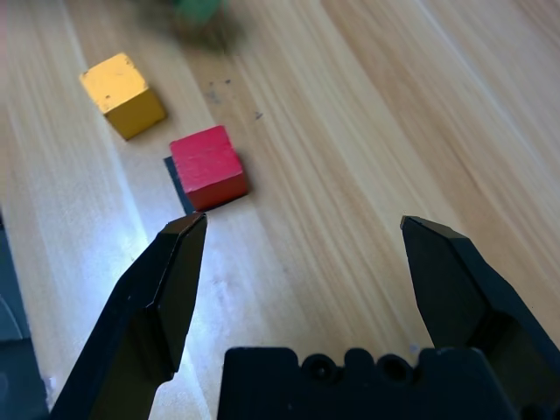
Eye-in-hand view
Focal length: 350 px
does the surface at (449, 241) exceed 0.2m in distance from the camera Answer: Nope
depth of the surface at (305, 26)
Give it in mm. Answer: 316
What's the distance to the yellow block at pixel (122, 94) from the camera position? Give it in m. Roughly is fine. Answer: 0.24
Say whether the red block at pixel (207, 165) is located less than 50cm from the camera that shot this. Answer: Yep
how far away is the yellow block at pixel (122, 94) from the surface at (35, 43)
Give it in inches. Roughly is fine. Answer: 5
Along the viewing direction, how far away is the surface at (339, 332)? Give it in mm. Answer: 231
